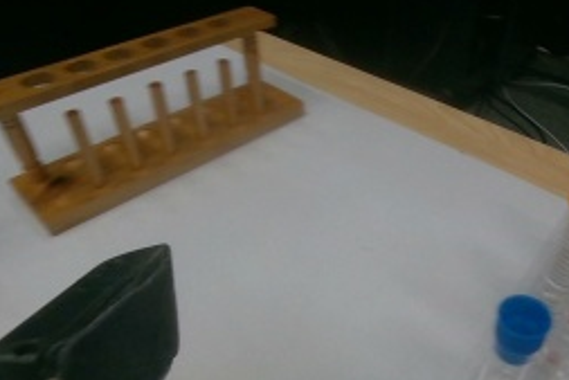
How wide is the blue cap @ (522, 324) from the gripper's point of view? Approximately 1.6 cm.
